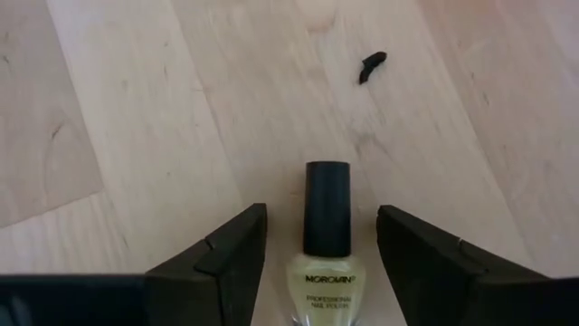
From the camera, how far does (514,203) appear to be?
99mm

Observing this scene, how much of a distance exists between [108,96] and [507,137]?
13.8cm

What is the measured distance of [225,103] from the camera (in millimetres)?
101

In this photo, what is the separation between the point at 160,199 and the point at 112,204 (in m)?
0.02

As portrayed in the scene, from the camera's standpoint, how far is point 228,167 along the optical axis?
0.10 metres

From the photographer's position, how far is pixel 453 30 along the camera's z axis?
104 mm

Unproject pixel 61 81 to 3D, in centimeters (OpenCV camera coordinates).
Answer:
(-7.8, -2.8, 10.0)

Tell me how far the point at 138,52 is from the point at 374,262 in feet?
0.35

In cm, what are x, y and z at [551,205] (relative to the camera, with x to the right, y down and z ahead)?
(8.9, 1.4, 9.9)

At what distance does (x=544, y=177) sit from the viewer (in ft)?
0.33

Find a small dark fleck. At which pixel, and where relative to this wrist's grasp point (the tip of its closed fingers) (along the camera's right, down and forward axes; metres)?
[371,66], offset (0.017, -0.052, -0.008)

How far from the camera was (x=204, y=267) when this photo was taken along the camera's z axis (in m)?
0.06

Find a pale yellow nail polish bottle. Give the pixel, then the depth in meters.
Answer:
(318, 256), 0.088 meters

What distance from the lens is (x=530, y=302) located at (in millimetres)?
45

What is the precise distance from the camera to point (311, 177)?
92 mm

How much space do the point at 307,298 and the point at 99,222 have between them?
0.233 feet
